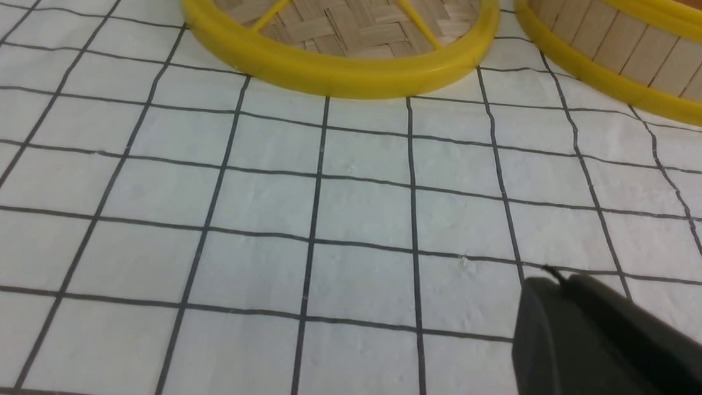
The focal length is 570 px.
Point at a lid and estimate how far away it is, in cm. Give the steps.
Position in the image: (340, 11)
Opposite edges: (186, 20), (499, 20)
Size in pixels = 499 - 186 = 313 px
Actual size: about 20.7 cm
Distance = focal length * actual size / size in pixels = 570 * 20.7 / 313 = 37.7 cm
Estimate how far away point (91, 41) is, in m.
0.338
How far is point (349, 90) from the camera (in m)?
0.325
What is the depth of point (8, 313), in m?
0.215
